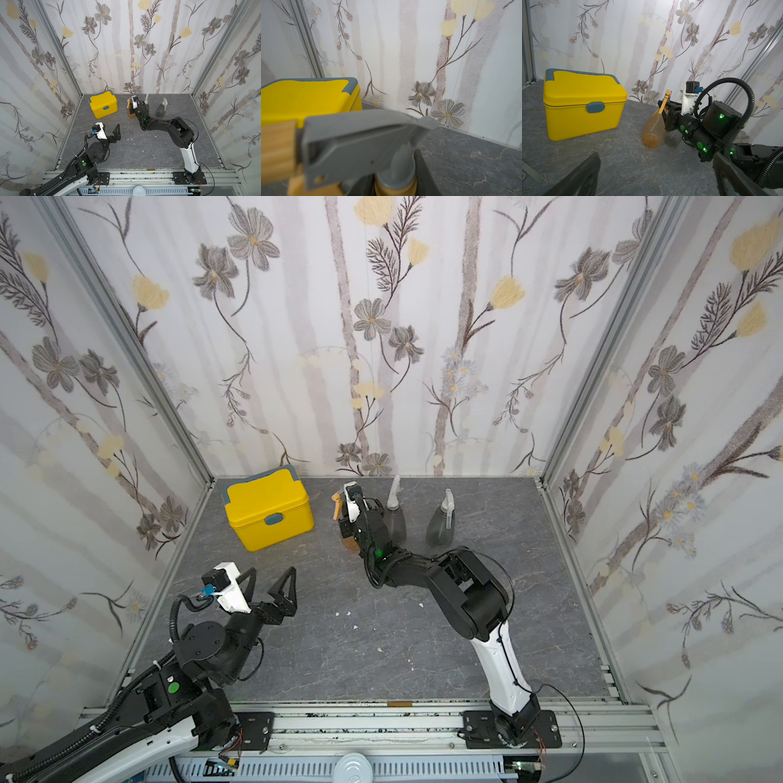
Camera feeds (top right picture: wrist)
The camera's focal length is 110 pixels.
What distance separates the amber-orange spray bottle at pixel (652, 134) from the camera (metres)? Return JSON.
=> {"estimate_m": 0.391}
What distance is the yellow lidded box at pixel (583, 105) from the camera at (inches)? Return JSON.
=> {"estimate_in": 12.2}
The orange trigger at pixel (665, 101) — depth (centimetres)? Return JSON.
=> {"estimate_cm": 33.8}
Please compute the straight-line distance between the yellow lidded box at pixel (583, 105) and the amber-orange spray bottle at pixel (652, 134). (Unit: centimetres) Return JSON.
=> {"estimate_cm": 23.1}
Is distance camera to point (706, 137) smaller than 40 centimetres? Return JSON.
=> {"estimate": true}
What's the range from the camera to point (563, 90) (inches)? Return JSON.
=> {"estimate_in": 11.1}
